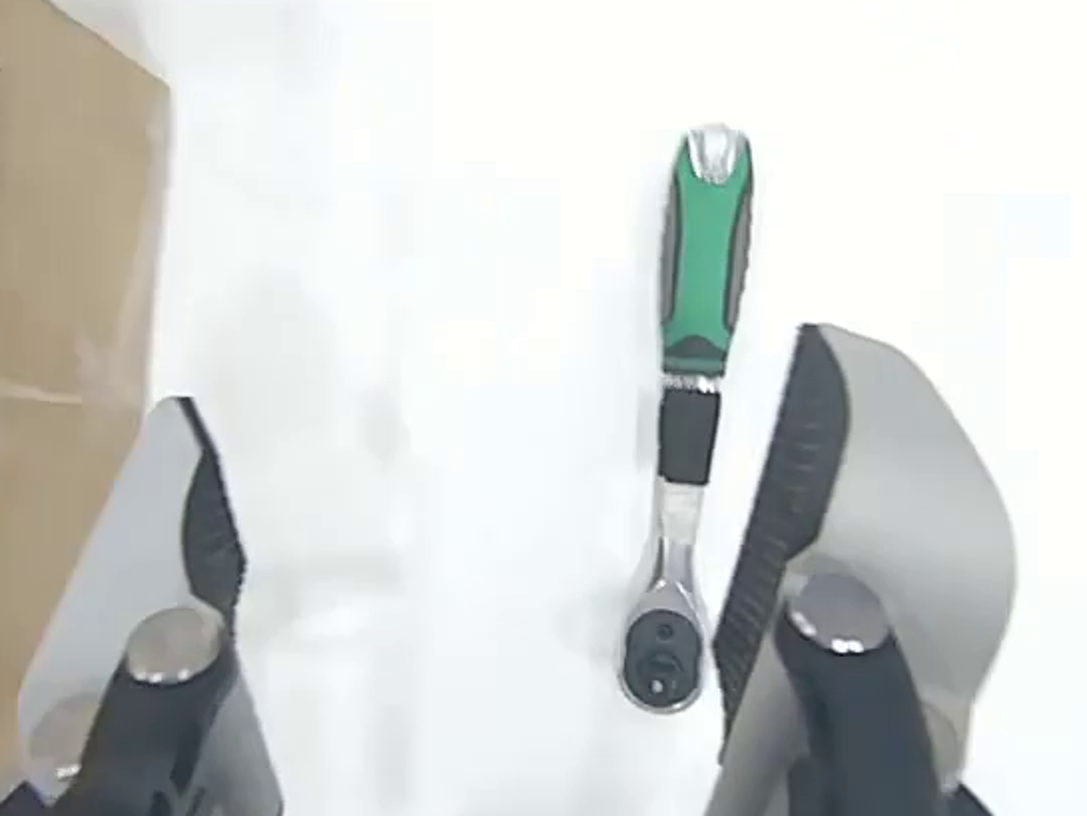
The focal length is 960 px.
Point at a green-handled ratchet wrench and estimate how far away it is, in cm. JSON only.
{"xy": [715, 166], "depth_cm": 31.8}
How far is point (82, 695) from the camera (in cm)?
9.1
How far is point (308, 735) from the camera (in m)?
0.36
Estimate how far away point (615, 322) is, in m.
0.35
